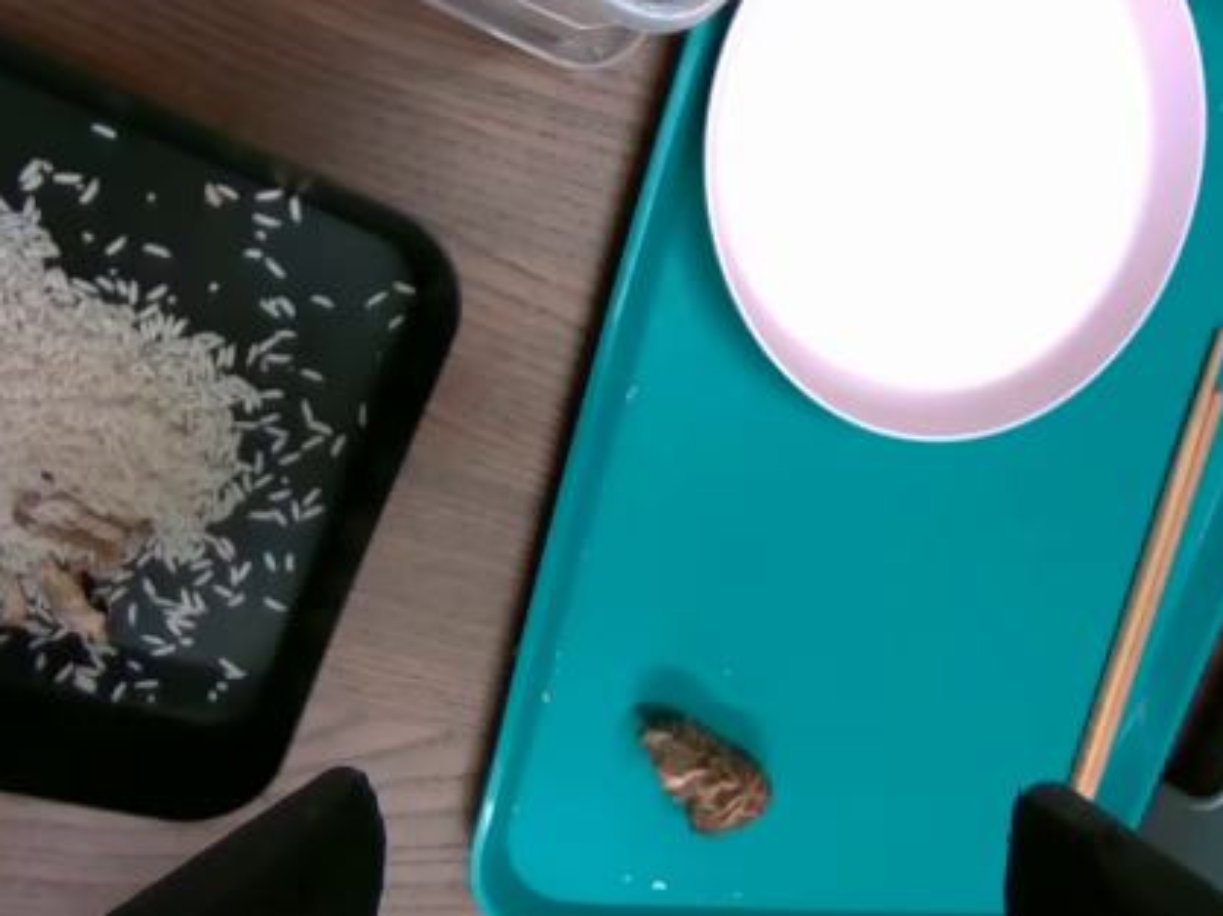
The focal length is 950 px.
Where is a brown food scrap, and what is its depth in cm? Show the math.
Position in the image: (712, 776)
Edges: (667, 715), (746, 824)
Apparent size = sqrt((746 - 667)**2 + (824 - 715)**2) = 135 px
Physical size ~ 4.9 cm
Depth = focal length * physical size / apparent size = 950 * 4.9 / 135 = 34.5 cm
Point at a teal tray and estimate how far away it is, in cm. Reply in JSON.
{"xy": [829, 583], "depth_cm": 36.3}
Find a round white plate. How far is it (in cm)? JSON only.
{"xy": [952, 156], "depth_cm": 32.4}
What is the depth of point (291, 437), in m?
0.28
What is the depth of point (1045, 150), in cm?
33.4
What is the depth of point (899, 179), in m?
0.32
